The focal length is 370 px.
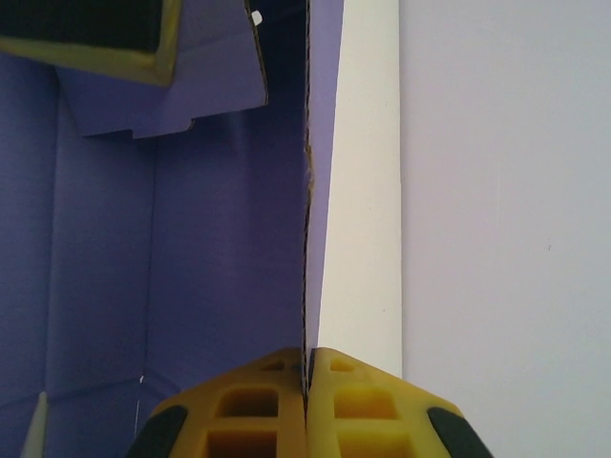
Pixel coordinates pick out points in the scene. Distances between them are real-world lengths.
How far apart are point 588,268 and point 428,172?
207mm

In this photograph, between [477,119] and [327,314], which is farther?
[477,119]

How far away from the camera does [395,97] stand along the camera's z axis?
473 mm

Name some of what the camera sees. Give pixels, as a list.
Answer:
- paper box [191, 239]

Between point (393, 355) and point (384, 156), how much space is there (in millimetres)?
270

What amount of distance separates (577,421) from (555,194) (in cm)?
27.2

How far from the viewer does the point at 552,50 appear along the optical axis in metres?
0.389

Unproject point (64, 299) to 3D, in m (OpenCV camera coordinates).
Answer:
(-0.092, 0.027, 0.140)

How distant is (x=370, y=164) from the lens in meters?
0.414

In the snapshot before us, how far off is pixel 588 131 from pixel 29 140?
1.548ft

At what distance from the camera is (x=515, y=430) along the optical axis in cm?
48.4

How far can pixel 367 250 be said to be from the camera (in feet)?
1.355

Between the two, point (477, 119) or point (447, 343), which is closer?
point (477, 119)

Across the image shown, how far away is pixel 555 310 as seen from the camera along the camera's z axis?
42.9cm

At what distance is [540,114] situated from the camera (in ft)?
1.326

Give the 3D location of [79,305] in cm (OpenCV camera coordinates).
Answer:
(-8.9, 3.0, 14.4)

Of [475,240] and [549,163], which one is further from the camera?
[475,240]

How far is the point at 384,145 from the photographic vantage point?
0.447 m
